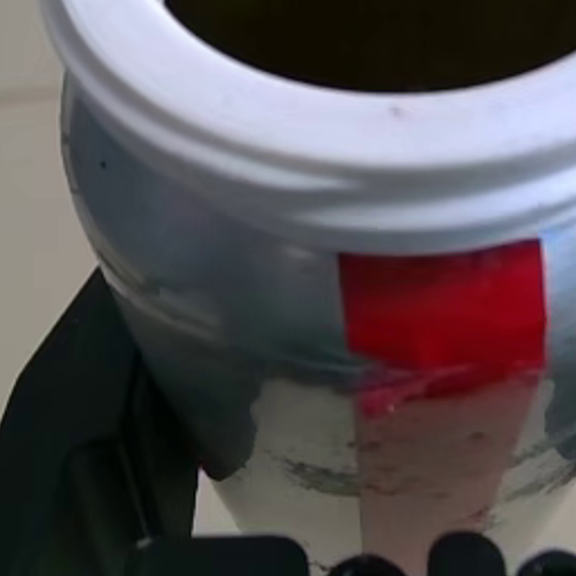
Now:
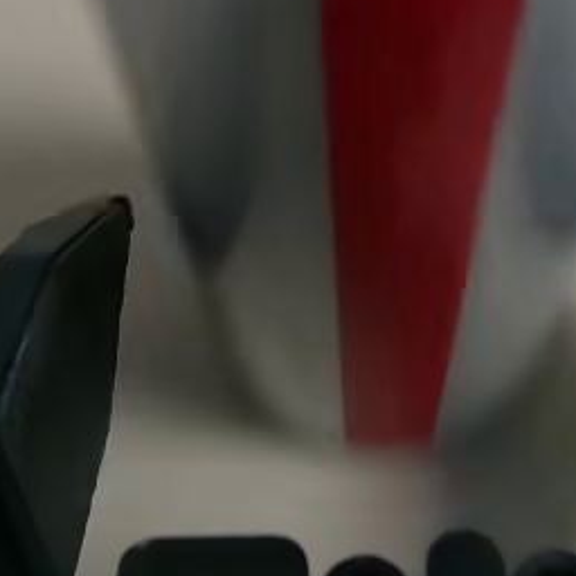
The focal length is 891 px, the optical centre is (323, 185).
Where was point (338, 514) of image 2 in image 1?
out of view
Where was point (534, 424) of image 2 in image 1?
out of view
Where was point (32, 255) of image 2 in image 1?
on the gripper
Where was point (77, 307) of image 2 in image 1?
on the gripper
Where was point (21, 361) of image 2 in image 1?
on the gripper
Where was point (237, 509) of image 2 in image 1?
out of view
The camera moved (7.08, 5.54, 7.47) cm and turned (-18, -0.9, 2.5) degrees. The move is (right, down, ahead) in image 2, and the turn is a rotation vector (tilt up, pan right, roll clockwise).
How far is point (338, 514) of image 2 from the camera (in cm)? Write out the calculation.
Same point in image 1: out of view, so can't triangulate
Depth ≈ 13.6 cm
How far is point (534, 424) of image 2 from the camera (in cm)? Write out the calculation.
Same point in image 1: out of view, so can't triangulate
Depth ≈ 14.2 cm
